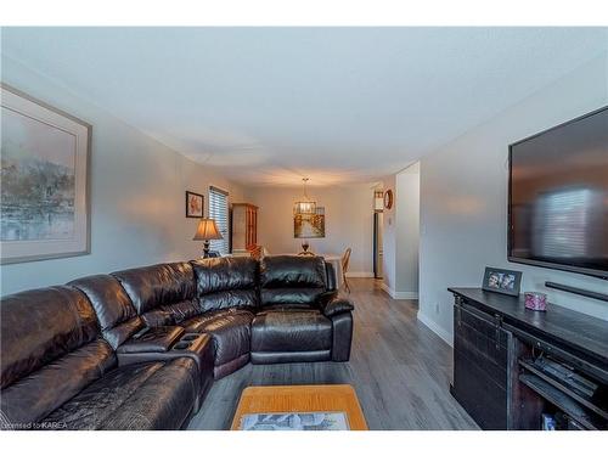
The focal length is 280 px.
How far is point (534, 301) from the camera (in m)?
1.735
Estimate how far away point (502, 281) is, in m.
2.139
